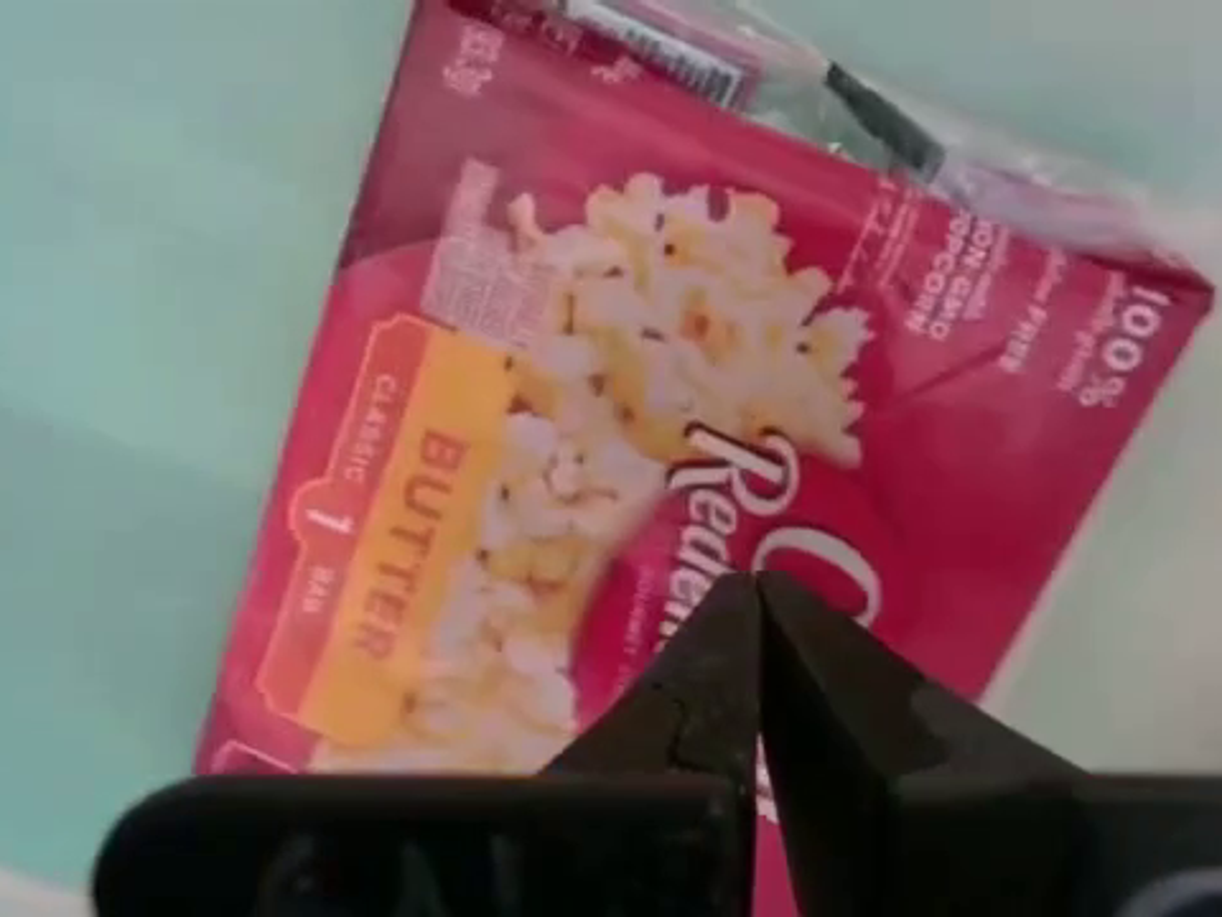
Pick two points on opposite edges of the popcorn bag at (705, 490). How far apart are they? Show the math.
True span ≈ 10.8 cm
Endpoints: (306, 370), (1037, 590)
Span in the image = sqrt((1037 - 306)^2 + (590 - 370)^2) = 763 px
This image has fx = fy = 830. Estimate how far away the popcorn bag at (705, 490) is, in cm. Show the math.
Depth = focal length * true span / span in the image = 830 * 10.8 / 763 = 11.7 cm
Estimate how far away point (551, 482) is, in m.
0.117
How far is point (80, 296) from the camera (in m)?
0.122
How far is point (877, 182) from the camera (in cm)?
10.7
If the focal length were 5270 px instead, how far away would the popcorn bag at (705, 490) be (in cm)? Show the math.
Depth = focal length * true span / span in the image = 5270 * 10.8 / 763 = 74.6 cm
